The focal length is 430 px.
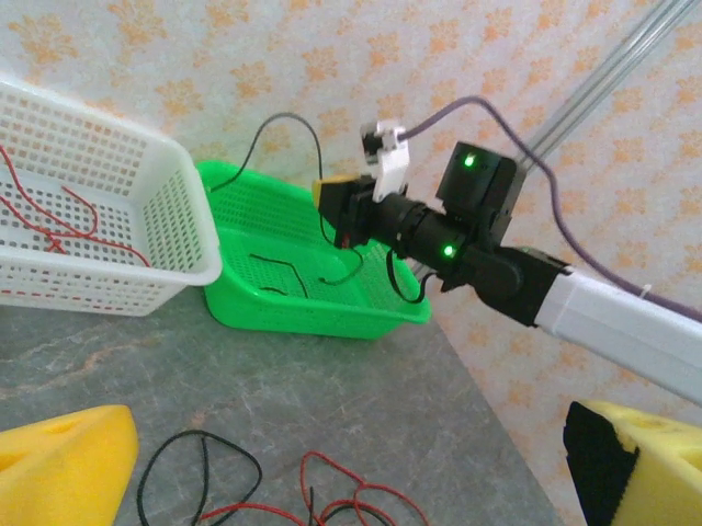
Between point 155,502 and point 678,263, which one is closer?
point 155,502

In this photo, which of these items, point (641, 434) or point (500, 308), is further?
point (500, 308)

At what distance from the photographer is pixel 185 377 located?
44.9cm

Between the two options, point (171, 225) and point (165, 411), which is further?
point (171, 225)

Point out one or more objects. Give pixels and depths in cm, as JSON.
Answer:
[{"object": "green basket", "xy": [329, 318], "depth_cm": 56.9}]

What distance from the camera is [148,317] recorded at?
474 millimetres

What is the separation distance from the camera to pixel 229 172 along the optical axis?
2.045 feet

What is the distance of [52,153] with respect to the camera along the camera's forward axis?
50.2 cm

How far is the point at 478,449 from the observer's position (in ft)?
2.189

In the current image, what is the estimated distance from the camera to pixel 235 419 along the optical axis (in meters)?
0.448

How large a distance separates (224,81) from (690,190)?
2.364ft

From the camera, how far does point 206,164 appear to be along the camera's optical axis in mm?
596

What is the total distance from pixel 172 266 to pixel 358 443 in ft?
0.996

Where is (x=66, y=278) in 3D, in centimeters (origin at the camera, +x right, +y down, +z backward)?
(-23.4, 1.2, -35.9)

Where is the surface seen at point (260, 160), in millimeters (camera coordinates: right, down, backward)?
(-129, -157, -652)

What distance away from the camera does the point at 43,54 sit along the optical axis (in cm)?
45.2

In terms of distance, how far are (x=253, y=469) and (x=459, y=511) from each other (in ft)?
0.947

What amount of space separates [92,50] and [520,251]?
0.492 m
